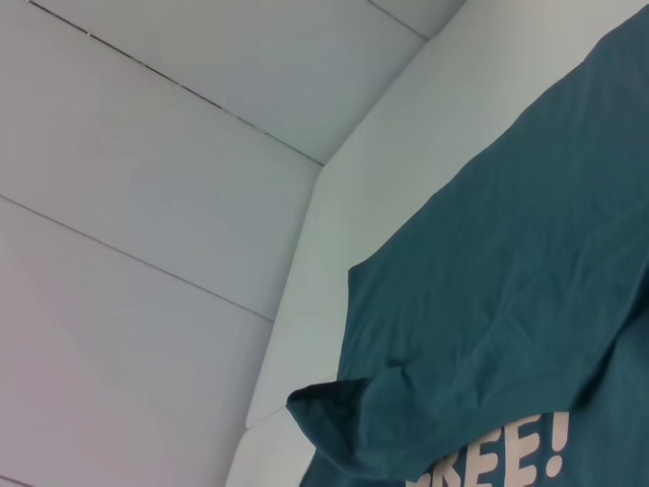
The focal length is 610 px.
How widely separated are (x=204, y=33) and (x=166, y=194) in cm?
28.0

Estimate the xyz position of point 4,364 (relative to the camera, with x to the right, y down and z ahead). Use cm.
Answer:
(-45.8, 16.7, 87.1)

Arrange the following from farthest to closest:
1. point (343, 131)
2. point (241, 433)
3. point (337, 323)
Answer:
point (343, 131), point (241, 433), point (337, 323)

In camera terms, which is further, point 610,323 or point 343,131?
point 343,131

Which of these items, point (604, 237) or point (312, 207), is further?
point (312, 207)

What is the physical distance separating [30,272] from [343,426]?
0.619m

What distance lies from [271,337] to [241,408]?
0.410 feet

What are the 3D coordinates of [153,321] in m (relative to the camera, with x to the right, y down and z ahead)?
(-0.288, 0.122, 1.002)

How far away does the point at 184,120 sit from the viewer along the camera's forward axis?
112.9 centimetres

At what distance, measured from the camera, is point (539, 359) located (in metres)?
0.417

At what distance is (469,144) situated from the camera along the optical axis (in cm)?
69.7

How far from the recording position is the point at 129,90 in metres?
1.094

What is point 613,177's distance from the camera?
443 mm

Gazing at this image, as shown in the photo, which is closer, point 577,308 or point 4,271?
point 577,308

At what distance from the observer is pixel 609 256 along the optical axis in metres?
0.406

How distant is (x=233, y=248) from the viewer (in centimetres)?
111.7

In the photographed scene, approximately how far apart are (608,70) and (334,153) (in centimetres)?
75.0

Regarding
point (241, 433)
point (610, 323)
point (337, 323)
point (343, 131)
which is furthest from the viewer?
point (343, 131)

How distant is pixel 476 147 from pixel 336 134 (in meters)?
0.545

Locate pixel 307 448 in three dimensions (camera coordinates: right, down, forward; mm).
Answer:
(-27, 232, 706)

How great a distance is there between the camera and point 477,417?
0.448 m

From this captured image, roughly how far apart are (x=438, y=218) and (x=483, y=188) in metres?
0.074

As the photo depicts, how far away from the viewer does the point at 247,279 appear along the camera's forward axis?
43.73 inches
